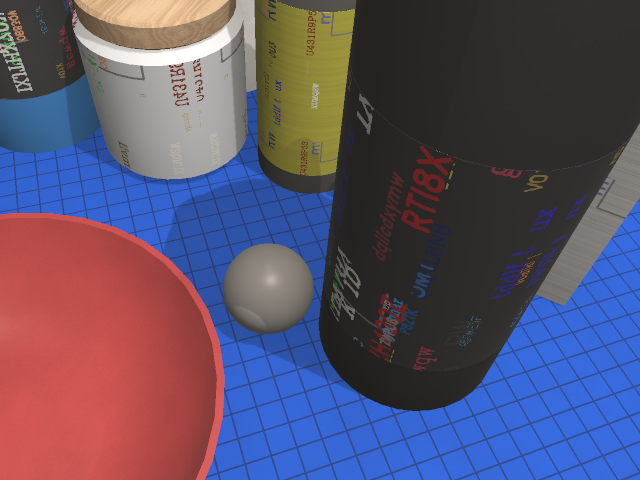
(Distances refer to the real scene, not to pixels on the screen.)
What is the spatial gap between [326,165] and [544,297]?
136 mm

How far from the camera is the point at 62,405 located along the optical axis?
0.268m

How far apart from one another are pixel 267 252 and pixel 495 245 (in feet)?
0.398

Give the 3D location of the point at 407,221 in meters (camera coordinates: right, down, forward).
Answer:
(0.027, -0.006, 0.187)

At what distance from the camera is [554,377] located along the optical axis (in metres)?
0.296

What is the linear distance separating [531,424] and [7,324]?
9.66 inches

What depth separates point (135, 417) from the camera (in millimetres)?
265

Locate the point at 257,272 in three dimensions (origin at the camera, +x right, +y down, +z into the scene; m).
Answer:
(-0.028, 0.014, 0.272)

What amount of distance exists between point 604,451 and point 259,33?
0.818 feet

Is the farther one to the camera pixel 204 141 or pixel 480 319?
pixel 204 141

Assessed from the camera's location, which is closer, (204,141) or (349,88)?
(349,88)

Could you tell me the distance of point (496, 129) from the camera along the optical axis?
0.493ft

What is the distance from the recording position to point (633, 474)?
269 millimetres

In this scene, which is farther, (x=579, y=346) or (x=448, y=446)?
(x=579, y=346)

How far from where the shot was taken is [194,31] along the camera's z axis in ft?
0.949

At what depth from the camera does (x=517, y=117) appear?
0.146 meters

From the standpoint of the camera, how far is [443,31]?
138 mm
